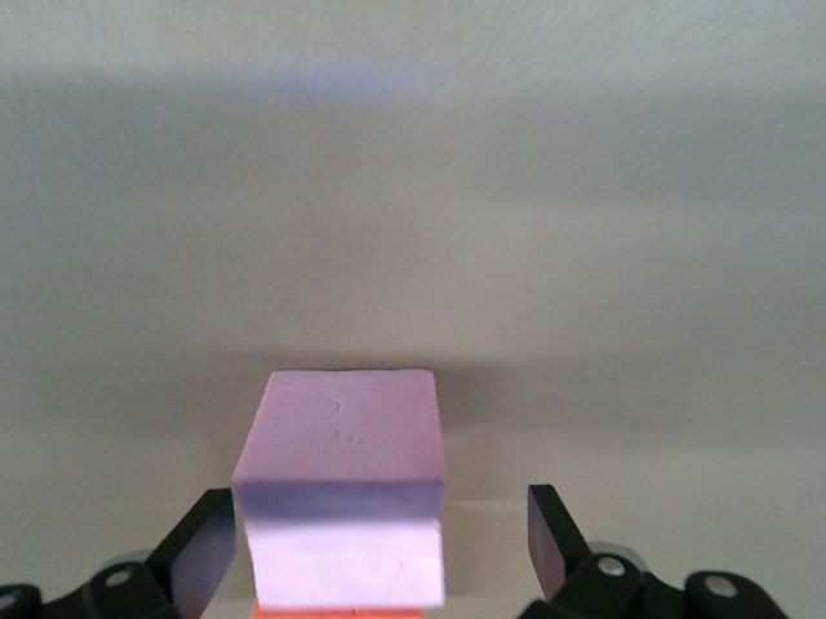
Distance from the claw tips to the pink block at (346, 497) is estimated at 0.03 m.
